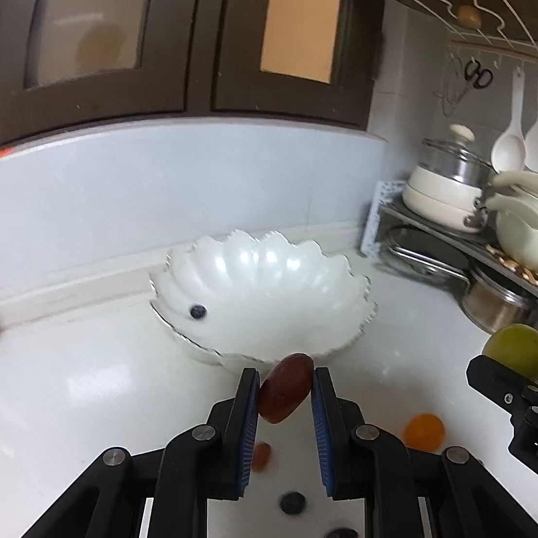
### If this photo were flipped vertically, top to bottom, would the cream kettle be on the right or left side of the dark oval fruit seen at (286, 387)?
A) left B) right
B)

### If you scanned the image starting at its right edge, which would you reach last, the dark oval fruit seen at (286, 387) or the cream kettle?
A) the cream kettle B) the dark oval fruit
B)

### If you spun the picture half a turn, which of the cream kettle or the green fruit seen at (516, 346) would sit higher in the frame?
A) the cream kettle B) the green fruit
B)

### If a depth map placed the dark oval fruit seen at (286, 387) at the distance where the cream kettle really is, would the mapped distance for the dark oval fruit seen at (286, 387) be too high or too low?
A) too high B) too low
A)

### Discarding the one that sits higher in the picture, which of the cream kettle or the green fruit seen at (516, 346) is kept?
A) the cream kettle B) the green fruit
B)

